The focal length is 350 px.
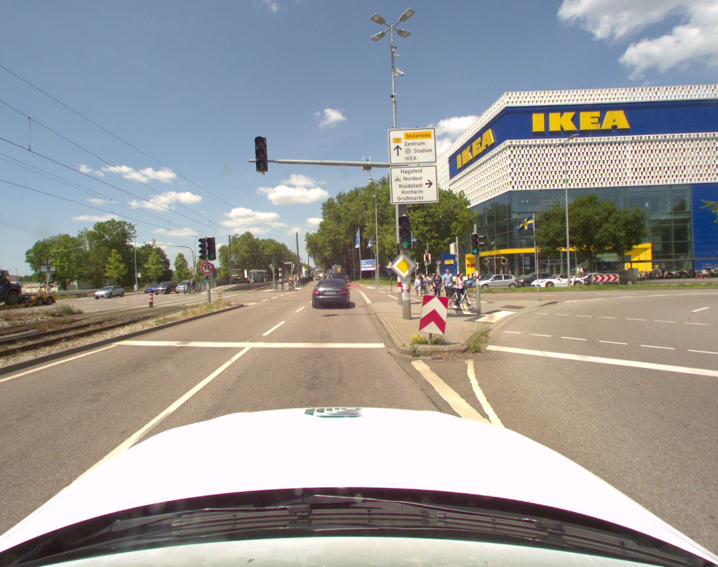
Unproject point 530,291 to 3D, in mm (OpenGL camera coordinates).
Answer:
(13413, -559, -29097)

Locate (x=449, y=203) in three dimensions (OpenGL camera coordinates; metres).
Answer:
(12.63, 11.38, -51.23)

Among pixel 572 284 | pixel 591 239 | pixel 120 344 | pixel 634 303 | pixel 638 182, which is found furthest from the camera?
pixel 638 182

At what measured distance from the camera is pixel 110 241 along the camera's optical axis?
7241cm

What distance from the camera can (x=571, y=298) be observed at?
892 inches

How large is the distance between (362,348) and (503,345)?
123 inches

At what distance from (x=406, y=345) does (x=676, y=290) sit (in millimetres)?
31266

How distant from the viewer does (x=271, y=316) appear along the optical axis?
13.6m

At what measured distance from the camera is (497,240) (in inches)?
2692

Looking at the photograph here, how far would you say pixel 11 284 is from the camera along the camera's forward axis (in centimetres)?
2642

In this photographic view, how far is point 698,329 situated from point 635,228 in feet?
132

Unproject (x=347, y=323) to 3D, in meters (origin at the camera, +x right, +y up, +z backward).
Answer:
(-0.46, -1.28, -11.43)

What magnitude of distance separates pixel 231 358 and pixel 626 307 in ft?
59.3

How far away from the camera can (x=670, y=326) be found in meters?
11.3

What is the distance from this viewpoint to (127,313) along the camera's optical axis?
1608 centimetres

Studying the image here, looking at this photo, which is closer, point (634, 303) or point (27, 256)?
point (634, 303)

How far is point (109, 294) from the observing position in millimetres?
40426

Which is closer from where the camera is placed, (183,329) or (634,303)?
(183,329)

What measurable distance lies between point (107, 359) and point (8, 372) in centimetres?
139

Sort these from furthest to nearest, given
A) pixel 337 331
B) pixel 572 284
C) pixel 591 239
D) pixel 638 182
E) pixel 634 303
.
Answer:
pixel 638 182 → pixel 591 239 → pixel 572 284 → pixel 634 303 → pixel 337 331

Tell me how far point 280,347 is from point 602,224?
5223 cm

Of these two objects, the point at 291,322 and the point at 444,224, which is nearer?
the point at 291,322

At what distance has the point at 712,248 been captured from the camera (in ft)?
220
